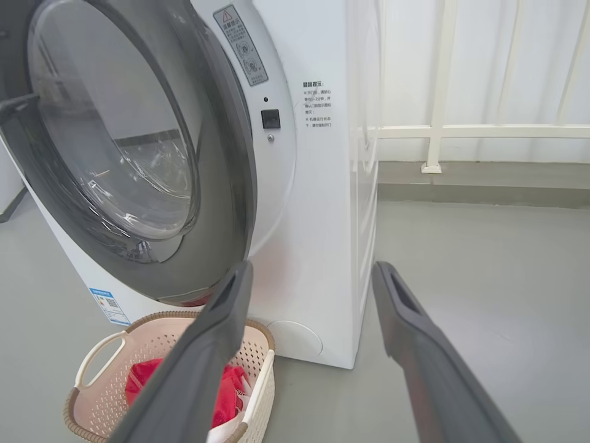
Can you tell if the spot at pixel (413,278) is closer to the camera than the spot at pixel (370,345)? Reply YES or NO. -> NO
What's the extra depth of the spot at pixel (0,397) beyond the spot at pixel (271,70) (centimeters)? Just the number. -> 25.3
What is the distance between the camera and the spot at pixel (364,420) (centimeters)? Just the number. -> 48.4
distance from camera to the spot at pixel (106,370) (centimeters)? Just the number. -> 49.7
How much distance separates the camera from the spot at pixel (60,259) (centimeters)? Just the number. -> 110.8
